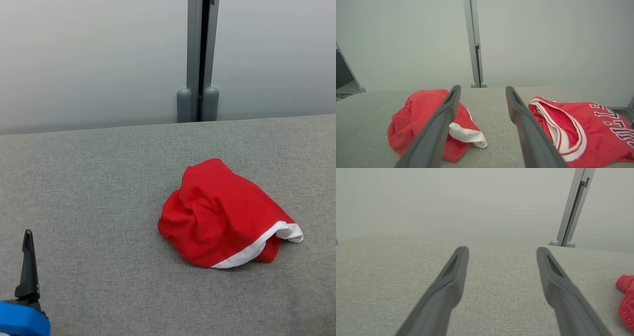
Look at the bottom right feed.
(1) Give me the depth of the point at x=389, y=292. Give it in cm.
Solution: 28.9 centimetres, roughly.
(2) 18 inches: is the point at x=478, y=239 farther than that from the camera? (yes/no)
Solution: yes
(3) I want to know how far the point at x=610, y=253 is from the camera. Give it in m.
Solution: It's roughly 0.416 metres from the lens.
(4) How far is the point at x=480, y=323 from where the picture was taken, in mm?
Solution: Maybe 241 millimetres.
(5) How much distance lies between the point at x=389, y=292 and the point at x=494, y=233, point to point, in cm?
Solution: ~51.1 centimetres
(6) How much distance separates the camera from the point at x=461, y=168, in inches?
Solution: It's roughly 24.9 inches from the lens.
